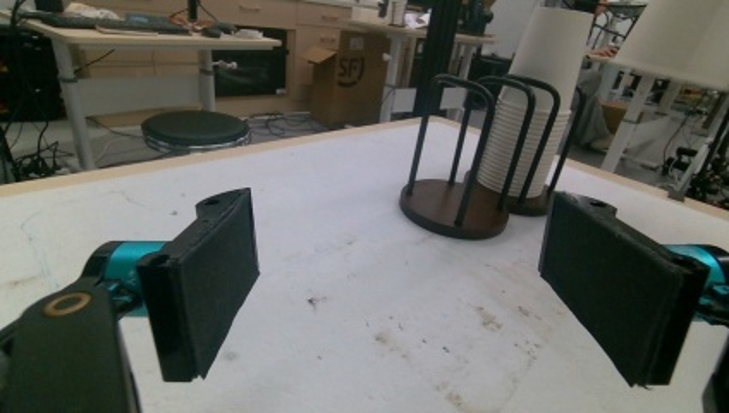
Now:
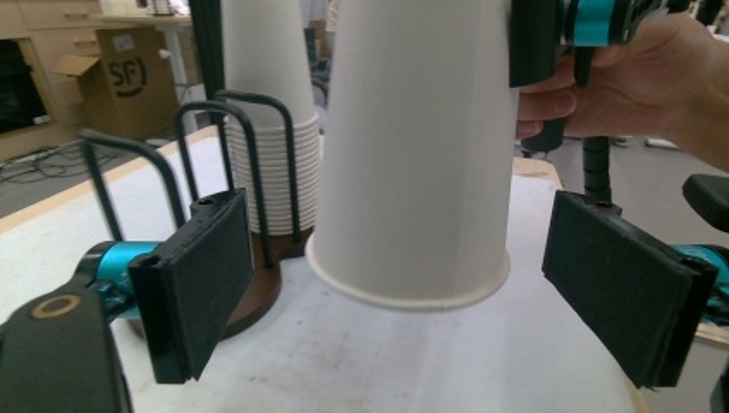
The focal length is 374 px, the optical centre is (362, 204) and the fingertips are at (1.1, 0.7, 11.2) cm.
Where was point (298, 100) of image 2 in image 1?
[567, 93]
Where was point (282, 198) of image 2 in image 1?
[525, 167]
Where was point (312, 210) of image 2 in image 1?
[540, 184]
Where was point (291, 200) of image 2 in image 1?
[529, 170]
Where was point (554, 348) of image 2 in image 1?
out of view
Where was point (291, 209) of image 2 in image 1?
[526, 177]
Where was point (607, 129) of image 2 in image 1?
out of view
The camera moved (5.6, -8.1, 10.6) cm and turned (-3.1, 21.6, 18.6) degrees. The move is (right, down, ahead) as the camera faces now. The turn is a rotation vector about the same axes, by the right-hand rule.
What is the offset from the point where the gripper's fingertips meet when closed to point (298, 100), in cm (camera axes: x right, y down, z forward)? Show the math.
In image 1: (567, 93)
Lens distortion: small
Corrected for the turn = (567, 93) rotated by (3.1, -21.6, -18.6) degrees = (370, 50)
Parallax in x = 370 - 298 = 72 px
Pixels from centre = 370 - 362 = 8 px
Depth = (focal length * move right - pixels from centre * move ahead) / parallax = (374 * 5.6 - 8 * 10.6) / 72 = (2094.4 - 84.8) / 72 = 2009.6 / 72 = 27.9 cm
Right of the camera = (x - centre x) * depth / focal length = (298 - 362) * 27.9 / 374 = -4.8 cm
Down from the camera = (y - centre y) * depth / focal length = (100 - 204) * 27.9 / 374 = -7.8 cm
From the fingertips = (right, down, depth) - fingertips = (-4.8, -7.8, 27.9) - (1.1, 0.7, 11.2) = (-5.9, -8.5, 16.7) cm
Between the fingers? no
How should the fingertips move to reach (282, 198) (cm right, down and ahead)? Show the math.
In image 1: (525, 167)
Lens distortion: small
Corrected for the turn = (525, 167) rotated by (3.1, -21.6, -18.6) degrees = (356, 125)
Parallax in x = 356 - 282 = 74 px
Pixels from centre = 356 - 362 = -6 px
Depth = (focal length * move right - pixels from centre * move ahead) / parallax = (374 * 5.6 - (-6) * 10.6) / 74 = (2094.4 - (-63.6)) / 74 = 2158 / 74 = 29.2 cm
Right of the camera = (x - centre x) * depth / focal length = (282 - 362) * 29.2 / 374 = -6.2 cm
Down from the camera = (y - centre y) * depth / focal length = (198 - 204) * 29.2 / 374 = -0.5 cm
From the fingertips = (right, down, depth) - fingertips = (-6.2, -0.5, 29.2) - (1.1, 0.7, 11.2) = (-7.3, -1.2, 18.0) cm
Between the fingers? no
